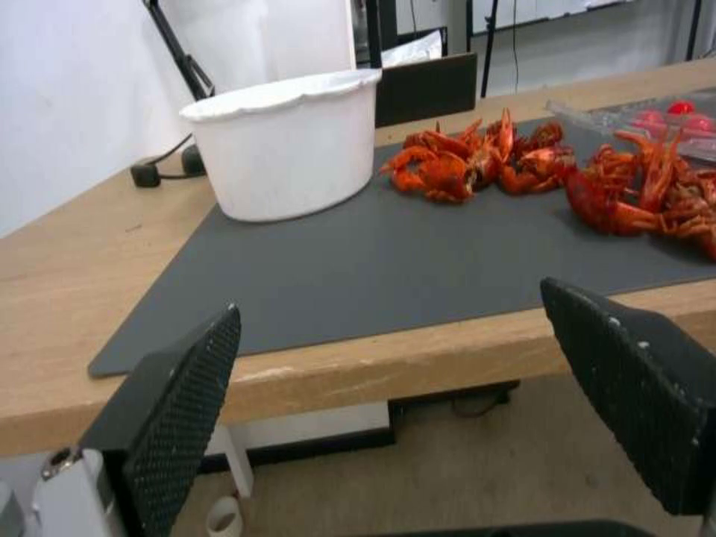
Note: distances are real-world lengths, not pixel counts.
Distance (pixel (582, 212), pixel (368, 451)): 100.5 cm
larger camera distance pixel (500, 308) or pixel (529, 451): pixel (529, 451)
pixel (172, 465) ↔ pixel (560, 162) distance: 34.2 cm
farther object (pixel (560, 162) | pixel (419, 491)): pixel (419, 491)
